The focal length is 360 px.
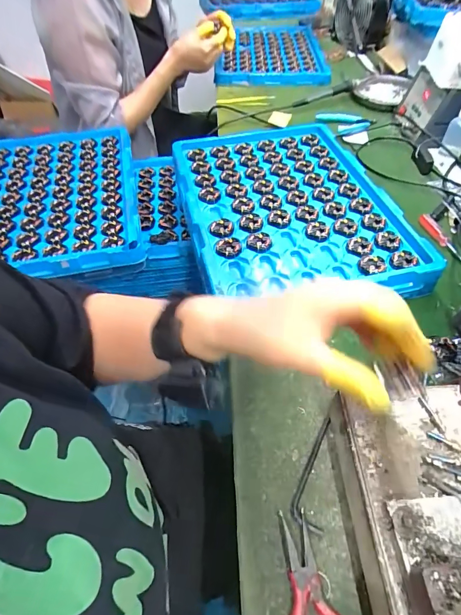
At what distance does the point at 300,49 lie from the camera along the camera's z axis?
3.340 ft

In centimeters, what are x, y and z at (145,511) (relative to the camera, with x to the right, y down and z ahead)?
(-6.3, 15.1, 26.3)

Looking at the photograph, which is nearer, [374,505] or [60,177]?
[374,505]

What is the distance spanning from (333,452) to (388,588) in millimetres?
105

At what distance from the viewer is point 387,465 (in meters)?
0.261

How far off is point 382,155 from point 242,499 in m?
0.622

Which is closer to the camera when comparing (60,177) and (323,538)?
(323,538)

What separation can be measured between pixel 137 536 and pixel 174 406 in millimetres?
314

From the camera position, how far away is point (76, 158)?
672 millimetres

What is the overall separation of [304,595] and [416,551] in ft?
0.272

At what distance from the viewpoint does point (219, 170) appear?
0.562m

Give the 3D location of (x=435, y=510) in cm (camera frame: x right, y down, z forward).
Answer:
(13.5, 13.3, 23.4)

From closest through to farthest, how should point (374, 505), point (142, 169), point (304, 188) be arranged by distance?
point (374, 505) < point (304, 188) < point (142, 169)

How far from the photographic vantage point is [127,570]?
0.233 m

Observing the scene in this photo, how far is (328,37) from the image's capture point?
1165 millimetres

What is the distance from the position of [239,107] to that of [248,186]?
1.169ft

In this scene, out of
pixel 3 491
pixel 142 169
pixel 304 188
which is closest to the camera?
pixel 3 491

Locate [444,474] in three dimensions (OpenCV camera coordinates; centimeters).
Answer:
(15.3, 11.9, 25.5)

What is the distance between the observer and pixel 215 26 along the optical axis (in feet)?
2.610

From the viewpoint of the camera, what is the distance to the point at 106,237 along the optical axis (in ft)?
1.699

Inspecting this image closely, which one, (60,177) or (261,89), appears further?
(261,89)

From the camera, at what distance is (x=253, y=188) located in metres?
0.523

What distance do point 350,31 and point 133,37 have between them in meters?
0.634
